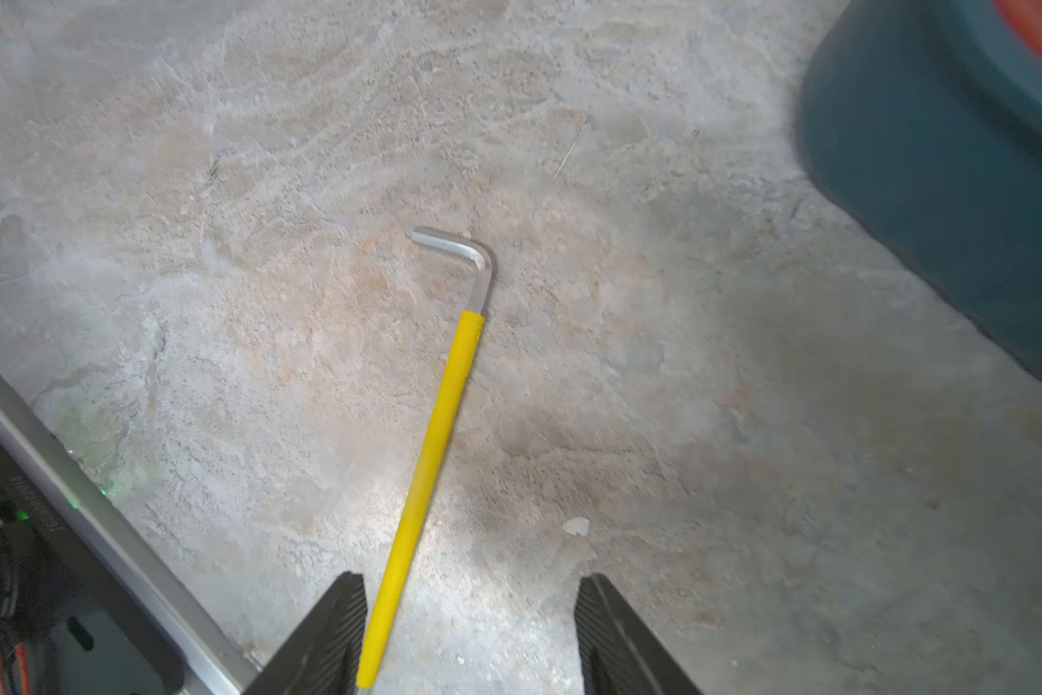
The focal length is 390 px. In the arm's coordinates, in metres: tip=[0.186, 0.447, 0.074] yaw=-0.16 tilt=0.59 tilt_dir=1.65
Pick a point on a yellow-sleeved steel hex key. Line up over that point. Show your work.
Yellow-sleeved steel hex key: at (430, 237)
Where the gripper would land: (497, 520)
Offset right in the picture ≈ -0.029 m
Offset up in the picture ≈ 0.108 m
Picture right, in the arm's axes = (cos(yaw), sin(yaw)) = (cos(-0.16), sin(-0.16)) = (0.987, -0.159)
Picture up, in the arm's axes = (-sin(yaw), cos(yaw)) = (0.159, 0.987)
Move = offset right × picture right + offset up × picture up = -0.029 × (0.987, -0.159) + 0.108 × (0.159, 0.987) = (-0.011, 0.111) m
Goal = tip + move = (0.186, 0.447) + (-0.011, 0.111) = (0.175, 0.558) m
Distance to move = √((-0.011)² + 0.111²) = 0.112 m
Already lined up (within 0.02 m)? 0.112 ≥ 0.02, so no
